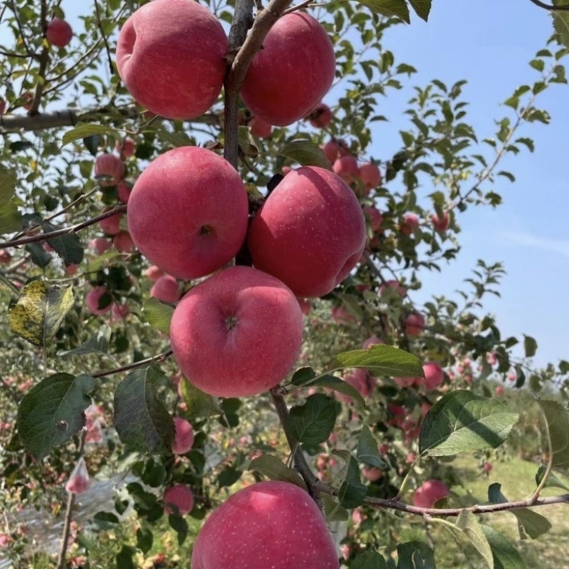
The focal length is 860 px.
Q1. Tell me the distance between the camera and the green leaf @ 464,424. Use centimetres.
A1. 61.4 cm

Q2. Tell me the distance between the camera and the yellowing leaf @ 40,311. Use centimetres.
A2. 63.5 cm

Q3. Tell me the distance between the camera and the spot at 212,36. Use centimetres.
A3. 60.6 cm

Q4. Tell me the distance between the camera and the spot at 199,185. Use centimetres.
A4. 56.7 cm

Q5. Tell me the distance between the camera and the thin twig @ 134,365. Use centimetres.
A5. 61.5 cm

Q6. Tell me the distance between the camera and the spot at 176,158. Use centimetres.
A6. 57.9 cm

